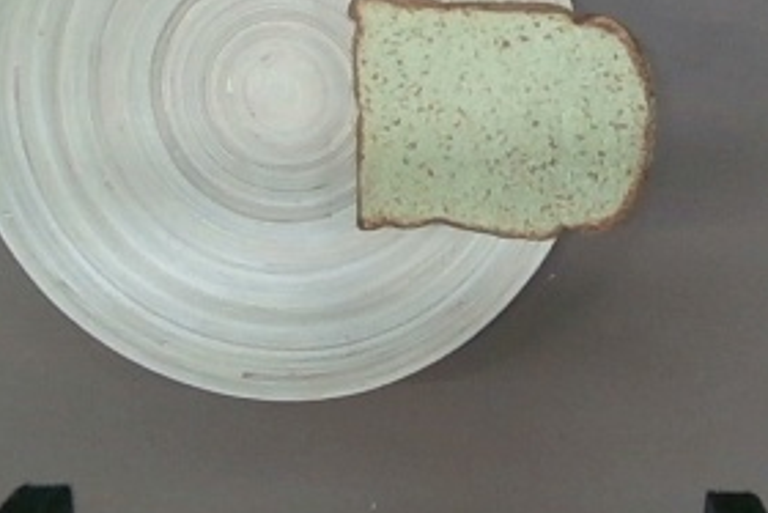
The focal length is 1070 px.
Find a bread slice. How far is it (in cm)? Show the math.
Pixel: (503, 113)
Edges: (357, 109), (650, 125)
Size in pixels = √((650 - 357)² + (125 - 109)²) = 293 px
Physical size ≈ 13.9 cm
Depth = focal length × physical size / size in pixels = 1070 × 13.9 / 293 = 50.8 cm
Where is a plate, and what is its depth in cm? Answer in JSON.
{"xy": [157, 91], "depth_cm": 53.0}
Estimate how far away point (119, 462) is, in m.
0.582
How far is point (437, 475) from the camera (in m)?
0.583
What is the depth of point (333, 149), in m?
0.536
